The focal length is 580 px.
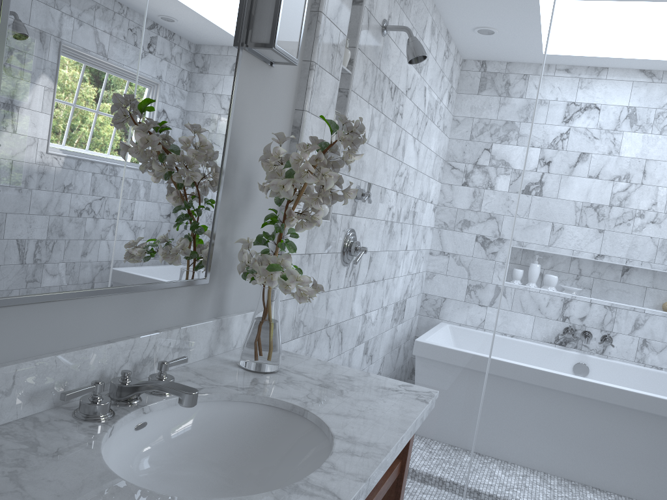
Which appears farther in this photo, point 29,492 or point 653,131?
point 653,131

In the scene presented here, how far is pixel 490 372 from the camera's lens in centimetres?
473

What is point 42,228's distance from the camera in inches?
40.8

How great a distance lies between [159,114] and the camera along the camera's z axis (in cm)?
127

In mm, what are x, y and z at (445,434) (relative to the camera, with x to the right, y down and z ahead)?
(918, 1518, 4749)

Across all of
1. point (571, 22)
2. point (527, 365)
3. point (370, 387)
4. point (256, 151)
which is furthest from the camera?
point (571, 22)

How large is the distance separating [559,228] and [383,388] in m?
4.66

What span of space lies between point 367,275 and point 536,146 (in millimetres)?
2523

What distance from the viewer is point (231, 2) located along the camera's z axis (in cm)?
145

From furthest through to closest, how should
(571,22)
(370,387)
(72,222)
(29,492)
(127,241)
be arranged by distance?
1. (571,22)
2. (370,387)
3. (127,241)
4. (72,222)
5. (29,492)

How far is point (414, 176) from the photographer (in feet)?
19.4

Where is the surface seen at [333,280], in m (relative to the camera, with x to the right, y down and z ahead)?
(0.00, 0.26, 4.87)

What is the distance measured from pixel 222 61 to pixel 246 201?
43 cm

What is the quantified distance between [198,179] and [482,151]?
5404mm

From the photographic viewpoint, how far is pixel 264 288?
1.60 metres

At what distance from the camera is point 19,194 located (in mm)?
980

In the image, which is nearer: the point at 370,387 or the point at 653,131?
the point at 370,387

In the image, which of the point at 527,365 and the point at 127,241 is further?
the point at 527,365

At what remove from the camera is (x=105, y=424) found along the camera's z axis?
3.63 feet

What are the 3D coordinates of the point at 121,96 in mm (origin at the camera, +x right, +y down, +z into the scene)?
(-425, -307, 1158)

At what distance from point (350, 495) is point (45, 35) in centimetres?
93

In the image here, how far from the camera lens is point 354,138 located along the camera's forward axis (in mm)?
1410

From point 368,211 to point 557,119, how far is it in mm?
2494
